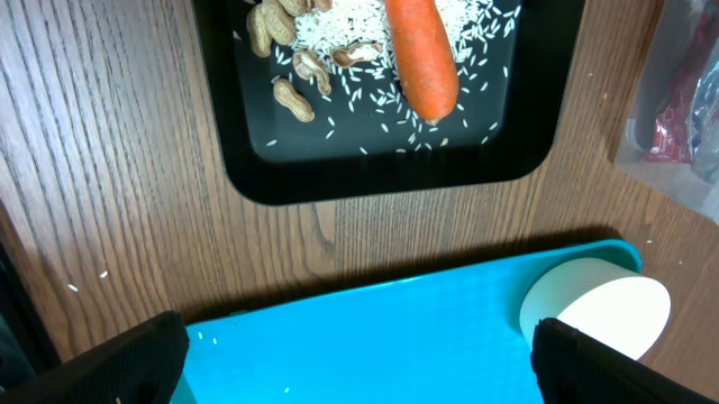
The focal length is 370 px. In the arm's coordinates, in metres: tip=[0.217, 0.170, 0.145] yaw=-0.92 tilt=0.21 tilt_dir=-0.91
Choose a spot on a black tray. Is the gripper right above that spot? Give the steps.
Black tray: pixel (312, 168)
Spot straight below the gripper: (309, 152)
Offset right in the picture ≈ 0.002 m
Offset up in the picture ≈ -0.009 m
Picture right, in the arm's axes = (cos(yaw), sin(yaw)) = (cos(-0.92), sin(-0.92)) = (0.606, -0.796)
Picture up, in the arm's axes = (-sin(yaw), cos(yaw)) = (0.796, 0.606)
Move = offset right * picture right + offset up * picture up = 0.002 * (0.606, -0.796) + (-0.009) * (0.796, 0.606) = (-0.006, -0.007) m
New position = tip + move = (0.217, 0.170) + (-0.006, -0.007) = (0.211, 0.163) m
Length of the move = sqrt((-0.006)^2 + (-0.007)^2) = 0.009 m
Lined up (within 0.02 m)? 0.009 < 0.02, so yes
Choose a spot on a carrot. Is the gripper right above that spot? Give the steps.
Carrot: pixel (422, 49)
Spot straight below the gripper: (309, 152)
Offset right in the picture ≈ 0.059 m
Offset up in the picture ≈ 0.062 m
Picture right, in the arm's axes = (cos(yaw), sin(yaw)) = (cos(-0.92), sin(-0.92)) = (0.606, -0.796)
Picture up, in the arm's axes = (-sin(yaw), cos(yaw)) = (0.796, 0.606)
Move = offset right * picture right + offset up * picture up = 0.059 * (0.606, -0.796) + 0.062 * (0.796, 0.606) = (0.085, -0.009) m
New position = tip + move = (0.217, 0.170) + (0.085, -0.009) = (0.302, 0.161) m
Length of the move = sqrt(0.085^2 + (-0.009)^2) = 0.085 m
Lined up (within 0.02 m)? 0.085 >= 0.02, so no
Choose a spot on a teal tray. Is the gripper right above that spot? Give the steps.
Teal tray: pixel (412, 340)
Spot straight below the gripper: (309, 152)
Offset right in the picture ≈ 0.083 m
Offset up in the picture ≈ -0.177 m
Picture right, in the arm's axes = (cos(yaw), sin(yaw)) = (cos(-0.92), sin(-0.92)) = (0.606, -0.796)
Picture up, in the arm's axes = (-sin(yaw), cos(yaw)) = (0.796, 0.606)
Move = offset right * picture right + offset up * picture up = 0.083 * (0.606, -0.796) + (-0.177) * (0.796, 0.606) = (-0.091, -0.173) m
New position = tip + move = (0.217, 0.170) + (-0.091, -0.173) = (0.126, -0.003) m
Length of the move = sqrt((-0.091)^2 + (-0.173)^2) = 0.195 m
Lined up (within 0.02 m)? 0.195 >= 0.02, so no
